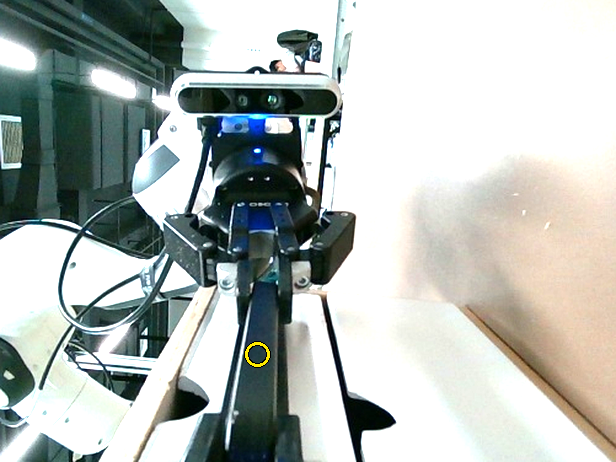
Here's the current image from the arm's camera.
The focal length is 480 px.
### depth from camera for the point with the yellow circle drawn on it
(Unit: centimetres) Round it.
18

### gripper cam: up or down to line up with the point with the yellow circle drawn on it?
up

